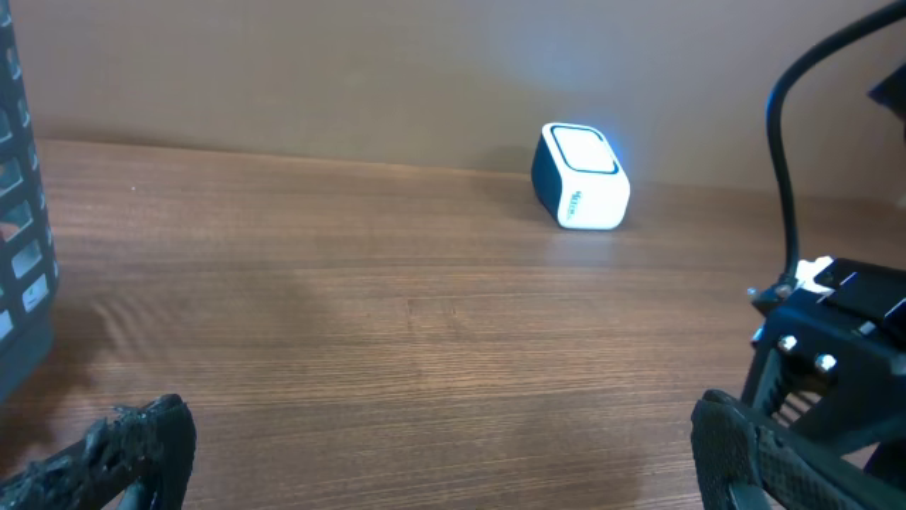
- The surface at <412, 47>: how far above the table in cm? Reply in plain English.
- It's 14.3 cm up.
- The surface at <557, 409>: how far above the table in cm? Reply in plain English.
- Its height is 0.0 cm.
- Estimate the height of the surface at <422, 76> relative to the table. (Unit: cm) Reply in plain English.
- Its height is 11.3 cm.
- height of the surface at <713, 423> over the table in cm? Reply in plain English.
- It's 18.0 cm up.
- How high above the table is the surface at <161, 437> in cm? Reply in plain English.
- It's 16.4 cm up.
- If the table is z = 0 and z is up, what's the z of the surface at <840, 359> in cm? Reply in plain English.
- Its height is 15.0 cm.
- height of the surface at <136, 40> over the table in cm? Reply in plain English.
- Its height is 11.4 cm.
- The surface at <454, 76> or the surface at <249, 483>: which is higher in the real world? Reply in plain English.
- The surface at <454, 76> is higher.
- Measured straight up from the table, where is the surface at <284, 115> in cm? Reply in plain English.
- Its height is 4.9 cm.
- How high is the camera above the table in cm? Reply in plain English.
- It's 24.3 cm up.
